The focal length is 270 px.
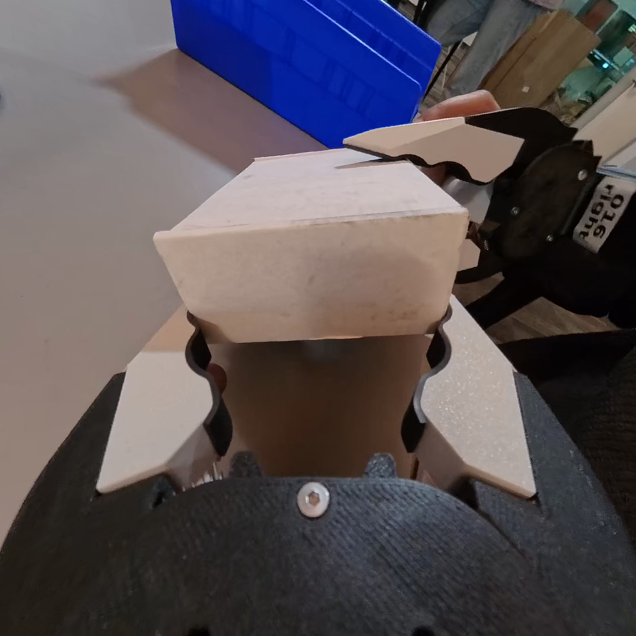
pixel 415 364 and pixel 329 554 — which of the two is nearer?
pixel 329 554

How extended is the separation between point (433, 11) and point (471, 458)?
7.418 ft

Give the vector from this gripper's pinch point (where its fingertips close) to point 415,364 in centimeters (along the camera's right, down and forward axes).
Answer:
(8.5, 5.5, 7.9)

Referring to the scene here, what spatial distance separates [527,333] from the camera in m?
1.613

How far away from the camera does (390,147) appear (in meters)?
0.144

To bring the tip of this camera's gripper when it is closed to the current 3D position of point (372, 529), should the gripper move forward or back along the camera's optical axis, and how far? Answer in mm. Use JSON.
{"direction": "back", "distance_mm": 106}

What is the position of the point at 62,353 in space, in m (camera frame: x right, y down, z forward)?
(-0.138, 0.019, 0.144)

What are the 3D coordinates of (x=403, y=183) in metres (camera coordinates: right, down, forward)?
(0.035, -0.056, 0.110)

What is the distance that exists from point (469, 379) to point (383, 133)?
135 millimetres

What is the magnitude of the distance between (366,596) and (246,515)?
22 mm

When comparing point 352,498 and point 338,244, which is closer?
point 352,498

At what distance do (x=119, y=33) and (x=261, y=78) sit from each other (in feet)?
0.499

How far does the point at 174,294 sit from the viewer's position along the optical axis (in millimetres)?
181

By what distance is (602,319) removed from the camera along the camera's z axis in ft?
6.617

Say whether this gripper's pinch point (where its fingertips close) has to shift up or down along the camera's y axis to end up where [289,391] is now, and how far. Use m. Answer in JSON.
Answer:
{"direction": "down", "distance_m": 0.064}

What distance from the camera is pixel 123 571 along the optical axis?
0.042 metres

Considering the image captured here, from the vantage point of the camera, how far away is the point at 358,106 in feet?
0.945

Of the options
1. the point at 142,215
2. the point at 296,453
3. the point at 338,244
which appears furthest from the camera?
the point at 142,215

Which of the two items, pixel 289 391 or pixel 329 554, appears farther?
pixel 289 391

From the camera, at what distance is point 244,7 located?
258mm

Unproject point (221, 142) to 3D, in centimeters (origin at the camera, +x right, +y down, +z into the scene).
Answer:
(-9.7, -17.6, 26.8)

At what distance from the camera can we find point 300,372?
0.190 m

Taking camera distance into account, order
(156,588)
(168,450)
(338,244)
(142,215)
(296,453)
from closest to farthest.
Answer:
(156,588) → (168,450) → (338,244) → (296,453) → (142,215)

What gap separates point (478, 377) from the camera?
0.082m

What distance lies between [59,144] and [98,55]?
0.456ft

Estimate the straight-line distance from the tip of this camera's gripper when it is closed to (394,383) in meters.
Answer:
0.110

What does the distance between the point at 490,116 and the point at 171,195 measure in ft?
0.736
